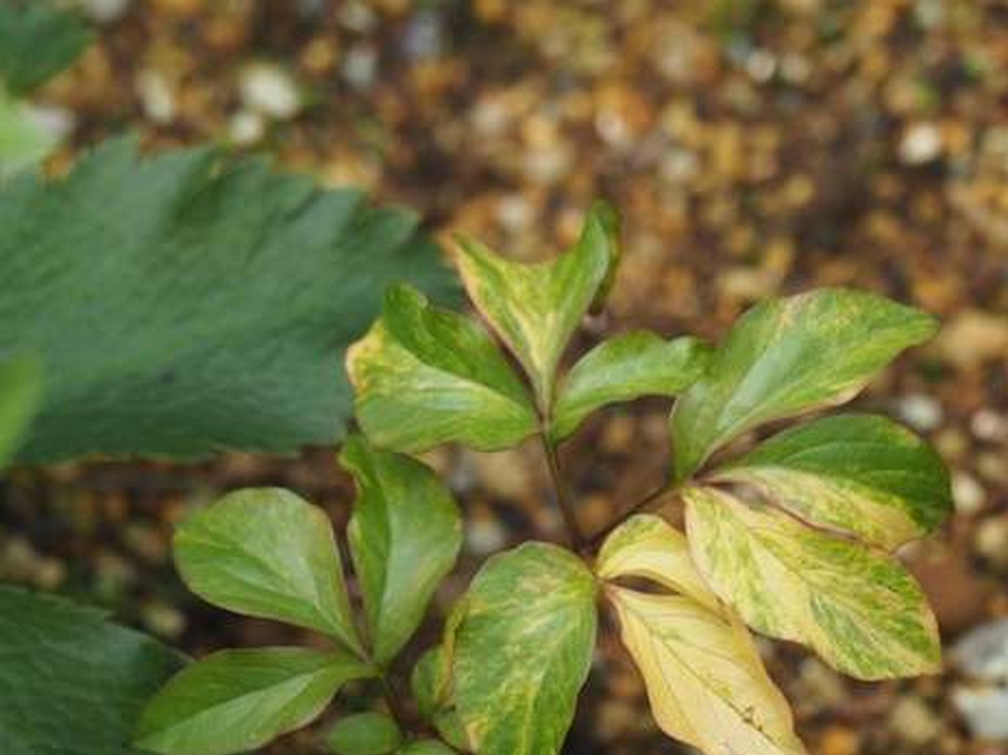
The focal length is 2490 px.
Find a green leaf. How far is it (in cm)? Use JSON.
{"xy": [791, 364], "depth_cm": 35.2}
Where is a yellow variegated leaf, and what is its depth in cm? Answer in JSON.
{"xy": [813, 588], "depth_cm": 34.6}
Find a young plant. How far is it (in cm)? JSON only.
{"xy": [547, 597], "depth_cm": 34.2}
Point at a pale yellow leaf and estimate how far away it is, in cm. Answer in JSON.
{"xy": [708, 684], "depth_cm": 34.5}
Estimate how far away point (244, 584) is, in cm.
36.0
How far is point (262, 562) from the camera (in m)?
0.36
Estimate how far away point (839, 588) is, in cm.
34.5
